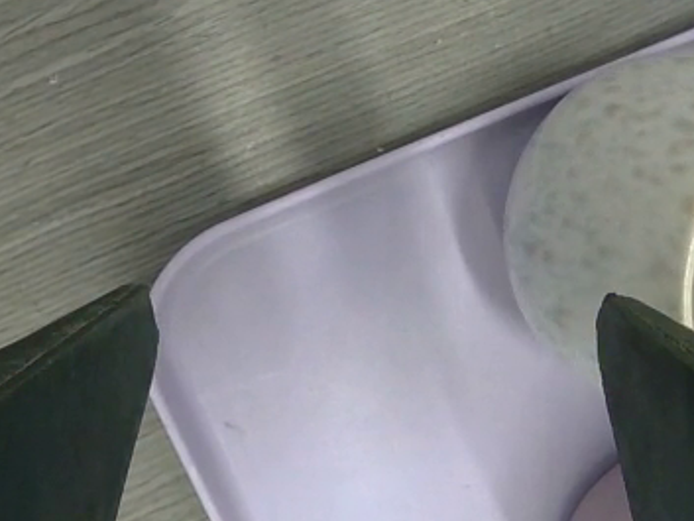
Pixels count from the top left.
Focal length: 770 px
Prompt: Which is the more distant of the surface at column 402, row 368 and the surface at column 79, row 455?
Response: The surface at column 402, row 368.

Prompt: How far is the surface at column 598, row 164 located from the surface at column 647, row 376?
Response: Around 0.063 meters.

Prompt: Compare the surface at column 645, row 175 with the surface at column 630, row 368: which one is closer to the camera?
Response: The surface at column 630, row 368.

Prompt: For the surface at column 598, row 164 and the surface at column 647, row 376, how much farther from the camera is the first?
Response: Around 0.048 meters.

